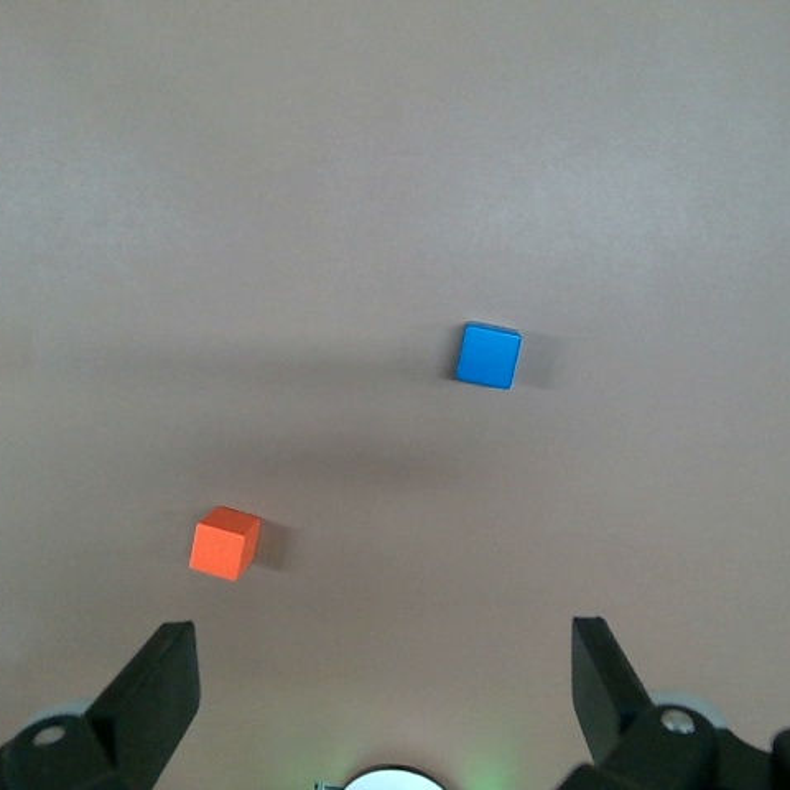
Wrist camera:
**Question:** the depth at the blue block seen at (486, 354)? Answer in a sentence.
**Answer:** From the look of it, the blue block seen at (486, 354) is 0.558 meters from the camera.

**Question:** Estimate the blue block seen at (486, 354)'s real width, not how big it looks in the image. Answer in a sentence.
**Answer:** Side to side, the width of the blue block seen at (486, 354) is about 0.047 meters.

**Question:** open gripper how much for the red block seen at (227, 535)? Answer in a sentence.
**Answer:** The real-world width of the red block seen at (227, 535) is close to 0.061 meters.

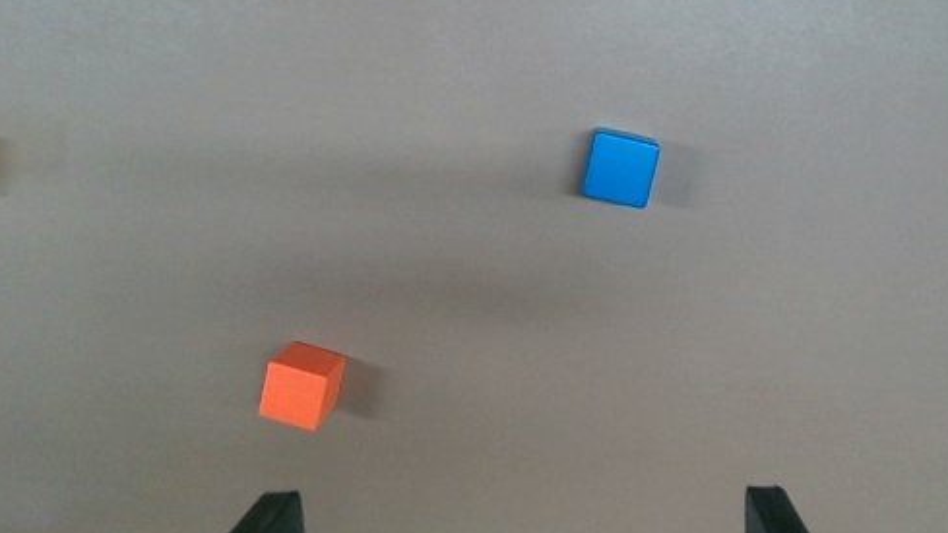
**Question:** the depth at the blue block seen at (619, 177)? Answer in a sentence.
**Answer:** From the look of it, the blue block seen at (619, 177) is 0.562 meters from the camera.

